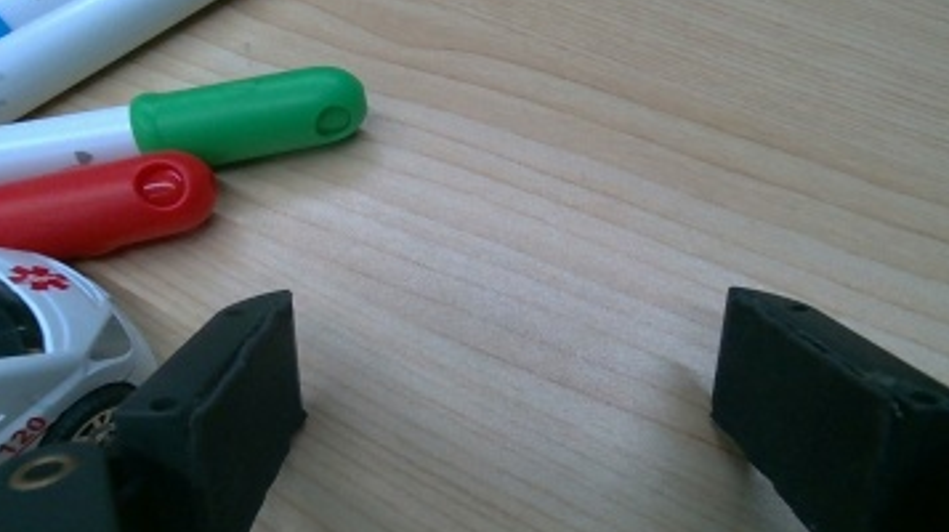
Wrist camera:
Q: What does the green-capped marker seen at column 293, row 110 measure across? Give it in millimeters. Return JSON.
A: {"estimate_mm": 15}
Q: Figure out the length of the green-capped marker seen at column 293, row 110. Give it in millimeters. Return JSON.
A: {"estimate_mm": 48}
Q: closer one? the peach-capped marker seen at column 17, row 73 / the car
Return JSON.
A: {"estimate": "car"}
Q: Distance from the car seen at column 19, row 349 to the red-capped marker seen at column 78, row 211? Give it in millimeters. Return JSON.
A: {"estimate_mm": 33}
